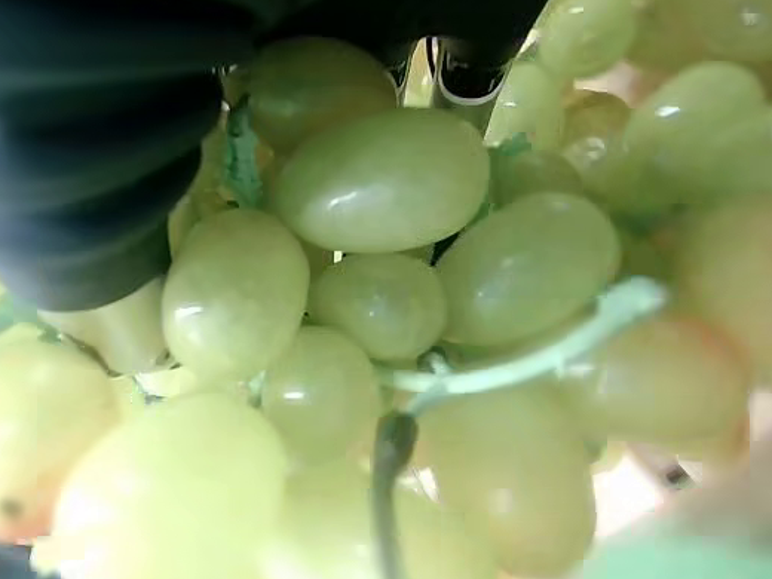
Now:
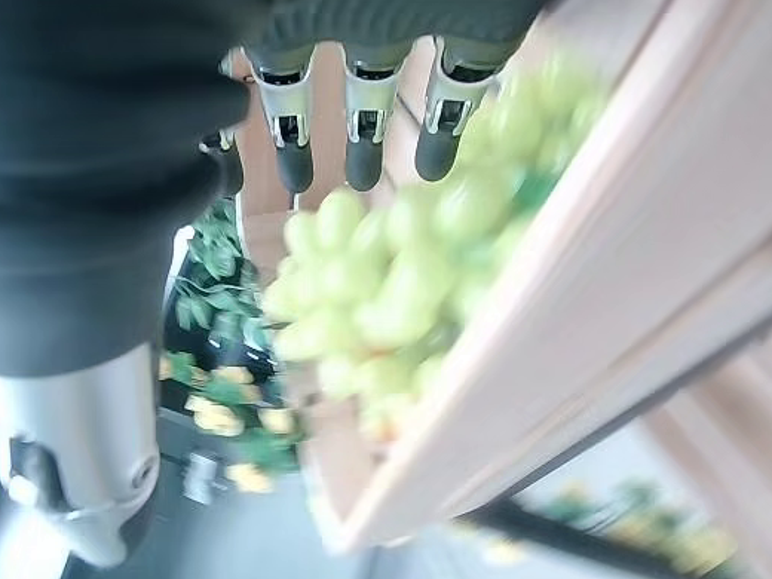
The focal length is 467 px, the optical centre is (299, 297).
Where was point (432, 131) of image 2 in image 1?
moved
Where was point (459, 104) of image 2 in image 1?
moved
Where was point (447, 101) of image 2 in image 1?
moved
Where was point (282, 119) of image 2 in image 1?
moved
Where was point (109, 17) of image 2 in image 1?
on the gripper
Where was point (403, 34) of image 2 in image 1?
on the gripper
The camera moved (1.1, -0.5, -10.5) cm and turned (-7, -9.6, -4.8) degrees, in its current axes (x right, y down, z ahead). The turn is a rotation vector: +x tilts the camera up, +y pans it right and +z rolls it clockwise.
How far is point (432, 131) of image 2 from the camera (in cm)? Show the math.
Match in image 1: it moved, so can't triangulate
Estimated depth ≈ 13.8 cm
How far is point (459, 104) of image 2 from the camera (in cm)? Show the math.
Match in image 1: it moved, so can't triangulate
Estimated depth ≈ 12.6 cm
